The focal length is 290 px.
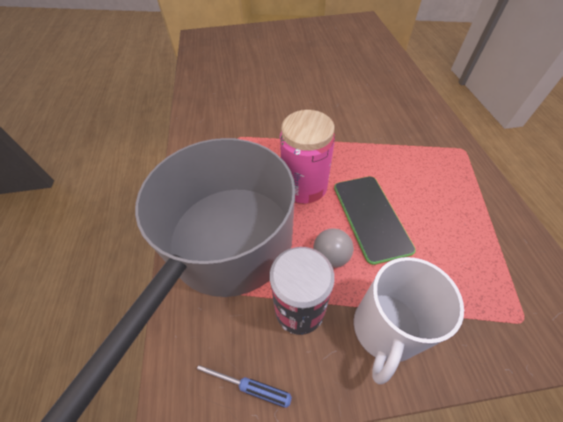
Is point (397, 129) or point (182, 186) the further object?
point (397, 129)

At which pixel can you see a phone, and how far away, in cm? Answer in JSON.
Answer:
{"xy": [373, 221], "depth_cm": 46.5}

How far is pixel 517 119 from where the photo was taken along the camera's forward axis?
1676mm

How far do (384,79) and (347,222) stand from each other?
17.09 inches

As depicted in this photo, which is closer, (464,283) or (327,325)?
(327,325)

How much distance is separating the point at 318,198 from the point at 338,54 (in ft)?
1.633

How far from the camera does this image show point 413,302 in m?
0.375

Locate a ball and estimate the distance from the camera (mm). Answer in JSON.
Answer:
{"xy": [334, 246], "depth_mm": 390}

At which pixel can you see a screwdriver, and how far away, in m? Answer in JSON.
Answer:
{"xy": [255, 389], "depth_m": 0.334}

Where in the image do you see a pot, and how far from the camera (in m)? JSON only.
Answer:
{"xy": [198, 224], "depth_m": 0.477}

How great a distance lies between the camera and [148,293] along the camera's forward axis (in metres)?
0.289

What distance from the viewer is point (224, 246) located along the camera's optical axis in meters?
0.452

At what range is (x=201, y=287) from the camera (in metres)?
0.389

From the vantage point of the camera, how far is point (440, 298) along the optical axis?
31.9 centimetres

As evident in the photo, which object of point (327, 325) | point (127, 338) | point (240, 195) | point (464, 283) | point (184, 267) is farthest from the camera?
point (240, 195)

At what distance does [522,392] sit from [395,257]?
202mm

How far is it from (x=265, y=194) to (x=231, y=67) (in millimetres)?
444

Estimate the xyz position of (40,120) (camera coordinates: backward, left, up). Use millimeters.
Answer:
(-1914, 1571, 594)

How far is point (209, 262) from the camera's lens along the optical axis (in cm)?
31.5

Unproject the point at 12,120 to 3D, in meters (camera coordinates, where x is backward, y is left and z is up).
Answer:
(-1.917, 1.758, 0.590)

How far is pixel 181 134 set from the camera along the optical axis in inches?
24.15
